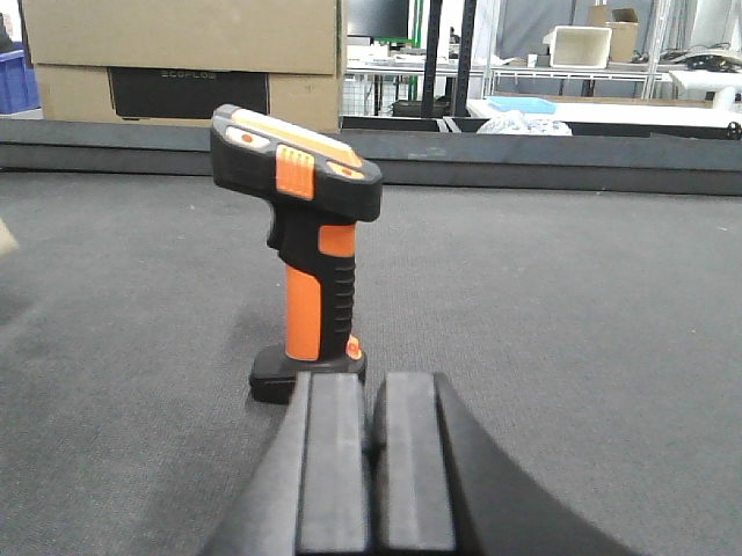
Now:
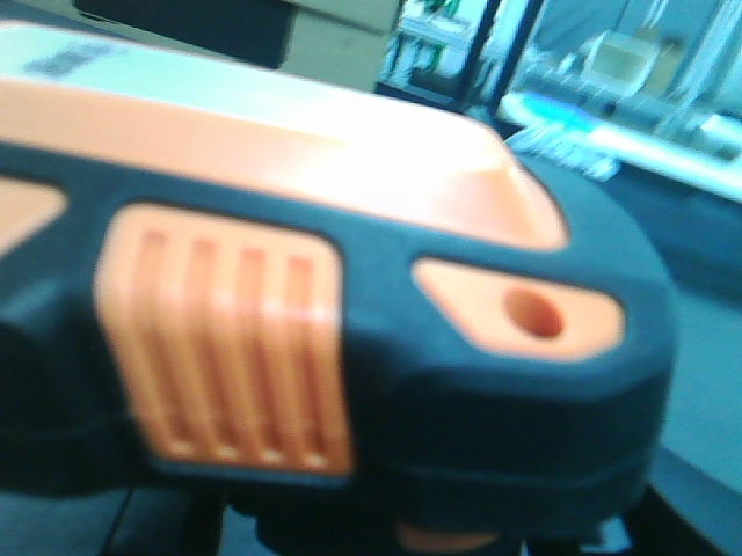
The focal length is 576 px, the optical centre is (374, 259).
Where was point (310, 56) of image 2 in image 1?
[286, 103]
